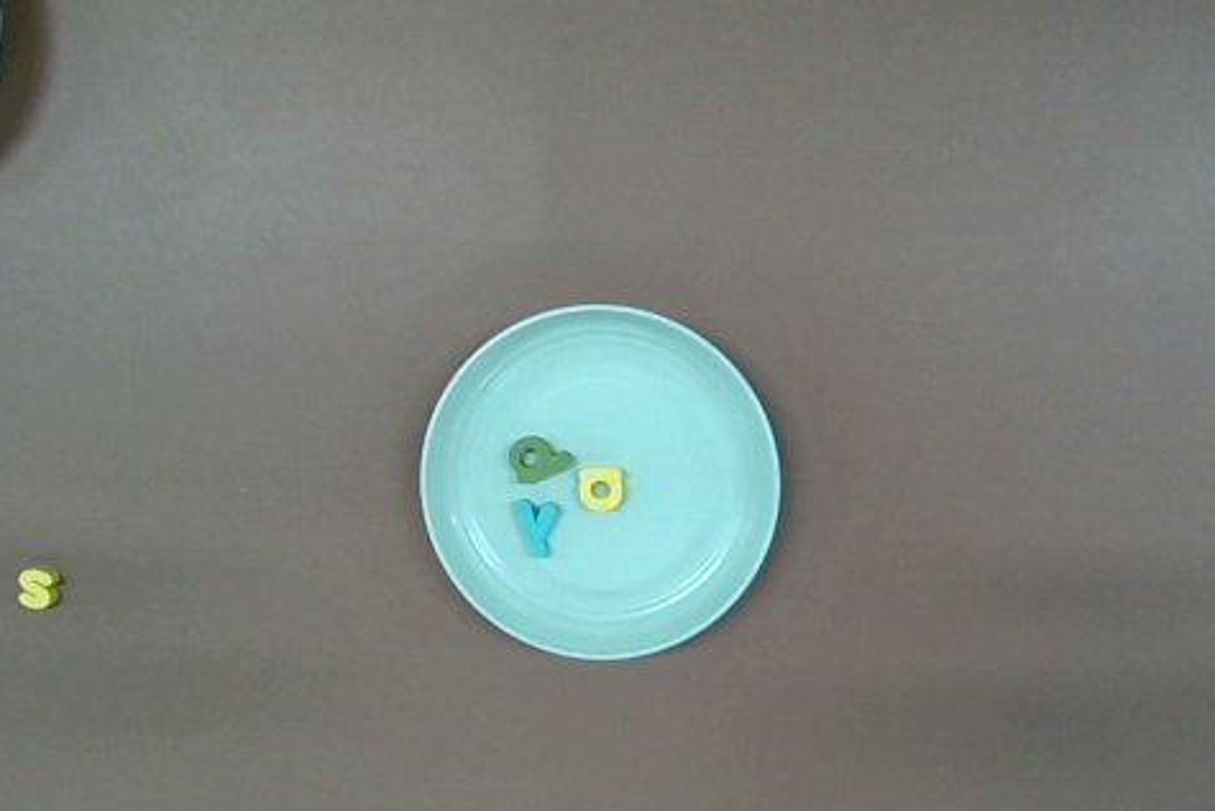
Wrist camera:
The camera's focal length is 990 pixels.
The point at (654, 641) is 20 mm above the tabletop.
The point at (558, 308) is 27 mm above the tabletop.
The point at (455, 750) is 0 mm above the tabletop.
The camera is 565 mm above the tabletop.
